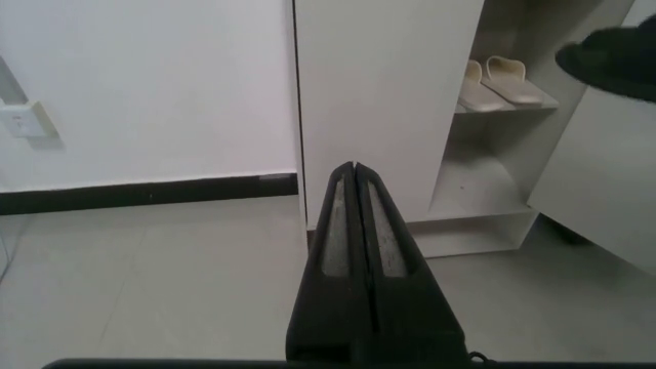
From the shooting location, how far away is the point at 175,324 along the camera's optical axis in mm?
615

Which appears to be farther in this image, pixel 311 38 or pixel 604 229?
pixel 604 229

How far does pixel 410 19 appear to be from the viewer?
39.4 cm

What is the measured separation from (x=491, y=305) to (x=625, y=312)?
26.1 cm

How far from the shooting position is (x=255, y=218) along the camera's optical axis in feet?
2.661

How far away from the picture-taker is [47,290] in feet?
2.216

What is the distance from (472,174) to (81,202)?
3.029 ft

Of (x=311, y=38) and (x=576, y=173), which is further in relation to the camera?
(x=576, y=173)

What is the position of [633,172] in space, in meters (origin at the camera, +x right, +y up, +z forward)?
(0.461, 0.025, 0.499)

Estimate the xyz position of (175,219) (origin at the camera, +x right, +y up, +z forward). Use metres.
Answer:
(-0.363, -0.074, 0.809)

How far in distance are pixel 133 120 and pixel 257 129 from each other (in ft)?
0.847

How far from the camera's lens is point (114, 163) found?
768 millimetres

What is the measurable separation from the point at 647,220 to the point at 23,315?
1096 mm

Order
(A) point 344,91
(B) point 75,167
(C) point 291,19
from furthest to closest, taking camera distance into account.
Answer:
(B) point 75,167 > (A) point 344,91 > (C) point 291,19

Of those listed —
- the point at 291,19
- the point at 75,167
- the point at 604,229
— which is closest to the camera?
the point at 291,19

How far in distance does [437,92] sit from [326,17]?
7.31 inches

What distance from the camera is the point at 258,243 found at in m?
0.759

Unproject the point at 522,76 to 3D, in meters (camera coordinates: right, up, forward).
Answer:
(0.364, 0.210, 0.620)

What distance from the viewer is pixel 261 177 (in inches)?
32.72

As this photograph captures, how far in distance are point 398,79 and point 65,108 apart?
2.190 ft

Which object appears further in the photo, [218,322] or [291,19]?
[218,322]

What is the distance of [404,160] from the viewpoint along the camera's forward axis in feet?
1.744

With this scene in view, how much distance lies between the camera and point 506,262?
28.49 inches
